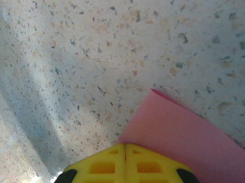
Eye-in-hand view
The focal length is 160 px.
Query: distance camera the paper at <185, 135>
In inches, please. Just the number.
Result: 2.8
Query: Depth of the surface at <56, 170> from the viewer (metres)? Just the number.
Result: 0.150
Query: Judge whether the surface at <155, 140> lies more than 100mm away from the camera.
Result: Nope.
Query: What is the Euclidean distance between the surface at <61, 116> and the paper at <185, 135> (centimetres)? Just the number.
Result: 9.0
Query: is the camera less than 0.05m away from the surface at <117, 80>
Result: Nope.
